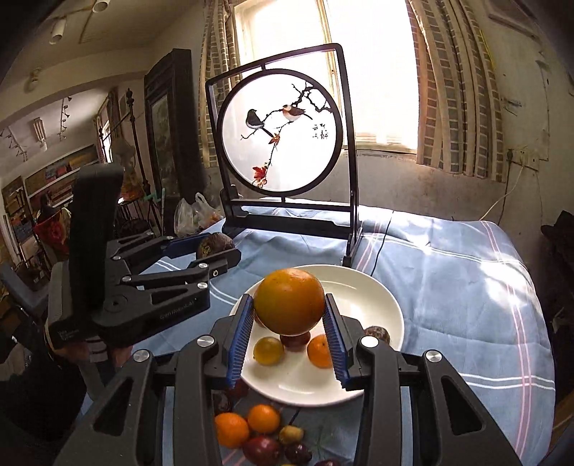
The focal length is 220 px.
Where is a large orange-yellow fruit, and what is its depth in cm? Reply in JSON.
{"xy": [290, 296], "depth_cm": 10.8}
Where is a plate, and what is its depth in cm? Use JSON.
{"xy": [296, 382], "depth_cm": 24.0}
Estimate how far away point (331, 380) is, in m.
0.235
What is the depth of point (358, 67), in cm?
79.6
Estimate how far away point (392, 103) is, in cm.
81.4
